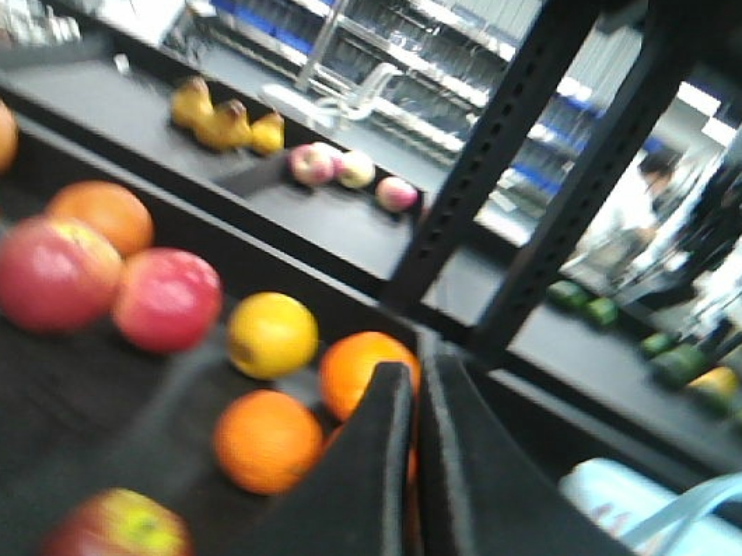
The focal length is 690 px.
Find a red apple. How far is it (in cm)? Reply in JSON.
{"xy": [167, 310], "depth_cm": 58.4}
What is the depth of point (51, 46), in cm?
122.4
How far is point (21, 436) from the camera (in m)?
0.47
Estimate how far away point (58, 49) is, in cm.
125.2
